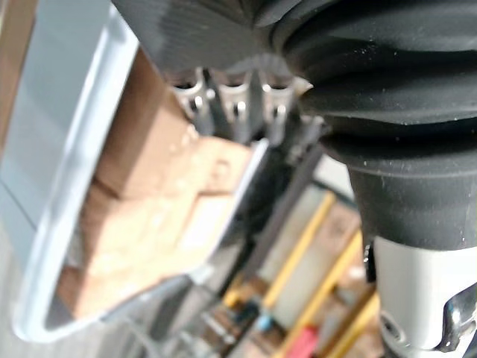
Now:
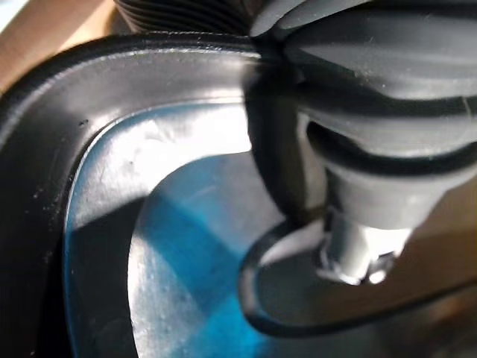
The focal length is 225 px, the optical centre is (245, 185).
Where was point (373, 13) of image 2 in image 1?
on the gripper
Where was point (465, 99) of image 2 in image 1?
out of view
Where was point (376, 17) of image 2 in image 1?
on the gripper
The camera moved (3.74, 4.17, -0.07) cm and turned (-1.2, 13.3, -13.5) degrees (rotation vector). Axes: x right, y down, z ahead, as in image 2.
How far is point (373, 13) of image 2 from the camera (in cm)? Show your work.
Match in image 1: it moves with the camera, so can't triangulate
Depth ≈ 4.8 cm
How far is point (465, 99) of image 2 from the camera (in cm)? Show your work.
Match in image 1: out of view, so can't triangulate
Depth ≈ 4.7 cm
